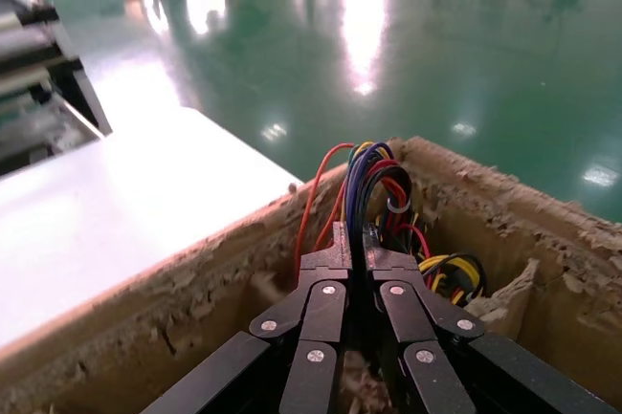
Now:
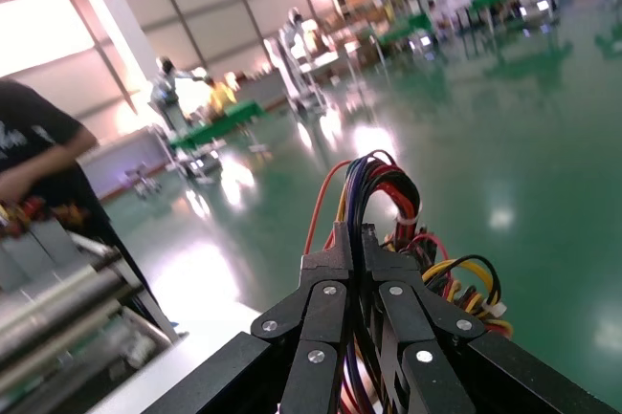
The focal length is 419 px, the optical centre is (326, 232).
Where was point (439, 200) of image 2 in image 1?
[417, 86]
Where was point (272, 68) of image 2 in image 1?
out of view
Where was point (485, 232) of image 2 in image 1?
[452, 130]
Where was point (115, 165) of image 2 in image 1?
out of view
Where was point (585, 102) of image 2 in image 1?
[591, 32]
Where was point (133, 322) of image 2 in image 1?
[63, 113]
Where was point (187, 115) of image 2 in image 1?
out of view
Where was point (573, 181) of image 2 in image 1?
[551, 106]
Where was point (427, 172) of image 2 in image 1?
[414, 54]
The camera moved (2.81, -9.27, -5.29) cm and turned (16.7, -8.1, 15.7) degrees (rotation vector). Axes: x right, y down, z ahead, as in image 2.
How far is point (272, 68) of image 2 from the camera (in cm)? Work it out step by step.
Same point in image 1: out of view, so can't triangulate
Depth: about 699.3 cm
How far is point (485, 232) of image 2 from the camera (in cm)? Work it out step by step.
Same point in image 1: (452, 130)
Lens distortion: small
With the camera's turn undone = (452, 130) rotated by (-16.7, 8.1, -15.7) degrees = (496, 212)
Shift in y = 212 - 232 = -20 px
Pixels from centre = 212 - 232 = -20 px
Depth = (focal length * move down - pixels from centre * move ahead) / shift = (419 * (-9.27) - (-20) * (-5.29)) / (-20) = (-3884.13 - 105.8) / (-20) = -3989.93 / (-20) = 199.5 cm
